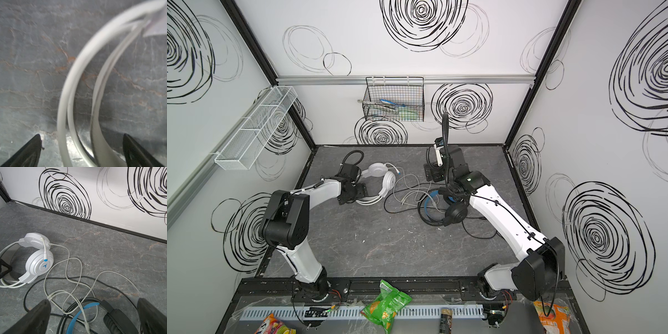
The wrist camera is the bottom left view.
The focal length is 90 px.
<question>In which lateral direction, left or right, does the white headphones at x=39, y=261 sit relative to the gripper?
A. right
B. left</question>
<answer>B.</answer>
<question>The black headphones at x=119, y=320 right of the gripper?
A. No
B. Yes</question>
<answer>B.</answer>
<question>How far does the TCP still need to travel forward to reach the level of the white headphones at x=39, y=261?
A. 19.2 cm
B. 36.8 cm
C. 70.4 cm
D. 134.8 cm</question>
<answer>A.</answer>
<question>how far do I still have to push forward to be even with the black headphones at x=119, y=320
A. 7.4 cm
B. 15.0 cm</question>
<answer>A.</answer>
